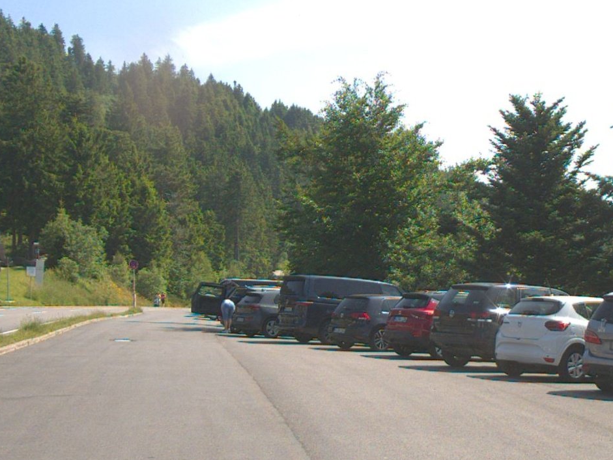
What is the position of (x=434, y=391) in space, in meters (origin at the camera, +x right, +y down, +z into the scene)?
(1.90, 2.27, 15.46)

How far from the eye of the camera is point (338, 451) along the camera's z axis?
9.36 meters

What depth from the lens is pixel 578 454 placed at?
9661 mm

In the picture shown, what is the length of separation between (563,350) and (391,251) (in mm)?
20688

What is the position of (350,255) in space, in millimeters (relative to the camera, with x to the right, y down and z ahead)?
(1715, 948, 40554)

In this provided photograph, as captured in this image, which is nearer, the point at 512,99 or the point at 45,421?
the point at 45,421

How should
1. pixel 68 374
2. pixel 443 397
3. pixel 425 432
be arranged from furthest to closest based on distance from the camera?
1. pixel 68 374
2. pixel 443 397
3. pixel 425 432

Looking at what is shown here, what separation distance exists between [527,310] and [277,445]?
9.97 meters

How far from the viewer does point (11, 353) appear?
21.7 m

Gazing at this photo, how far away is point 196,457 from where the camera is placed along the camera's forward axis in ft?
29.9

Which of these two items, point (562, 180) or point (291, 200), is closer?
point (562, 180)

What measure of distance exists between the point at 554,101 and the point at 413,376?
57.3 ft

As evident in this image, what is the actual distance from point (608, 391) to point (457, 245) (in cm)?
2466

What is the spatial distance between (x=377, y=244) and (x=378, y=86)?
6320 mm

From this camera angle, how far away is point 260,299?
108 feet

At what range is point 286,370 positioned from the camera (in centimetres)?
1835

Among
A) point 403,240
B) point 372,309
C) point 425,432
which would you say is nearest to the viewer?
point 425,432

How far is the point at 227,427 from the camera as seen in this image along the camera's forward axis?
432 inches

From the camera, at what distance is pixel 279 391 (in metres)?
14.6

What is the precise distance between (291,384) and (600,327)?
4.85 meters

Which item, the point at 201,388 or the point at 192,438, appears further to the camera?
the point at 201,388

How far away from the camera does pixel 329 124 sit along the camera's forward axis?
4284 cm

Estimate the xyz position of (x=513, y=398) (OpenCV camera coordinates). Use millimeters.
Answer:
(2879, 2235, 14489)
